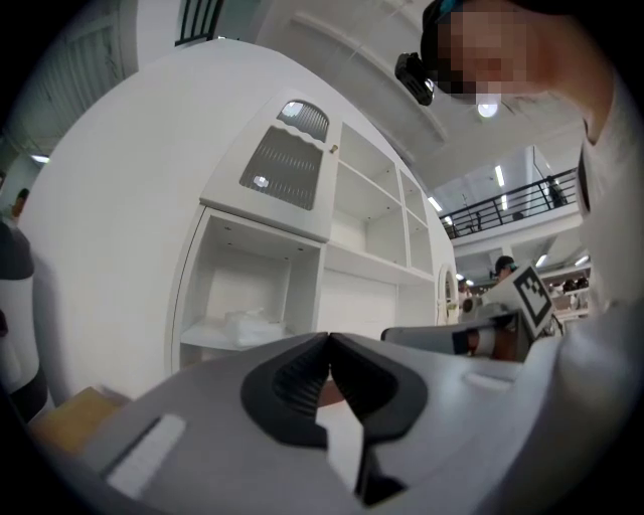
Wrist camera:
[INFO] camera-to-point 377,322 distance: 77.2 centimetres
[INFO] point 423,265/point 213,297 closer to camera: point 213,297
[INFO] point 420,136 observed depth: 377.8 centimetres
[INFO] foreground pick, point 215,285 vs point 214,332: point 214,332
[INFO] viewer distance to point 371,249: 77.5 centimetres
